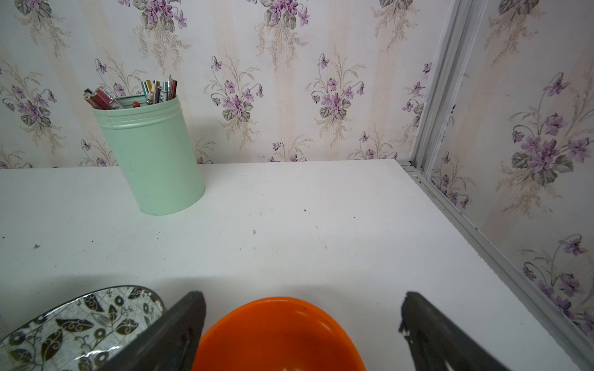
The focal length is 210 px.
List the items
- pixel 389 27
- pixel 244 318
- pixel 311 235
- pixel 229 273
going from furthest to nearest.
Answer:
pixel 389 27 > pixel 311 235 > pixel 229 273 > pixel 244 318

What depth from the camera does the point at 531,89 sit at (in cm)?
30.0

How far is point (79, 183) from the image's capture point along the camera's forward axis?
0.42 m

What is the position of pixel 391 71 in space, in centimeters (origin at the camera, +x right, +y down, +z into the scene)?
(19.9, -22.5, 44.5)

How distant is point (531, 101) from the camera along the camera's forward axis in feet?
0.98

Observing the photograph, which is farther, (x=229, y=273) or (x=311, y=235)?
(x=311, y=235)

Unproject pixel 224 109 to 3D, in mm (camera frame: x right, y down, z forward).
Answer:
(-166, -157, 467)

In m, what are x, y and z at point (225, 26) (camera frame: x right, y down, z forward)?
(-0.139, -0.280, 0.394)

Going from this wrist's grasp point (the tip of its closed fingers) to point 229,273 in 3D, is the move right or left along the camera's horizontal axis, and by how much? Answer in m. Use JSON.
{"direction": "left", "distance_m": 0.084}

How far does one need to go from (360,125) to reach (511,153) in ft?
0.88

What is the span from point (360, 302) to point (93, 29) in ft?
2.04

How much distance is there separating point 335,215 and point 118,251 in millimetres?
306

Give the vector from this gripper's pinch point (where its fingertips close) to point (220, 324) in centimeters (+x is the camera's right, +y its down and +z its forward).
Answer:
(-5.3, 3.7, 4.5)

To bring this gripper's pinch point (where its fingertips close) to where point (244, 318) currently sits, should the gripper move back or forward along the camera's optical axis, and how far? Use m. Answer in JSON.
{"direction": "forward", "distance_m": 0.054}

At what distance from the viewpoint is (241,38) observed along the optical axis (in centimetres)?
40.5

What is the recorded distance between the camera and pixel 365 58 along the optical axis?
430mm

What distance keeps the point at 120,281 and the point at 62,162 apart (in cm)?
48.2

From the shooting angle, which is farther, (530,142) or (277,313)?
(530,142)

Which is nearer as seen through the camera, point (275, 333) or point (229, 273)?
point (275, 333)

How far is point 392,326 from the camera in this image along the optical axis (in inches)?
7.85

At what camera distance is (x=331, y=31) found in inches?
15.92

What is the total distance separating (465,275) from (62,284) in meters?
0.47

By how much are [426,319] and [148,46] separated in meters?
0.56

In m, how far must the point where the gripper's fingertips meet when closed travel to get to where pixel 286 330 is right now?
0.08

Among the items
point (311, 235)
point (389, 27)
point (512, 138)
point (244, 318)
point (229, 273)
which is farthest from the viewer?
point (389, 27)

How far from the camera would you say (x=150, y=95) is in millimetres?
273

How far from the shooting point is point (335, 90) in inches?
17.99
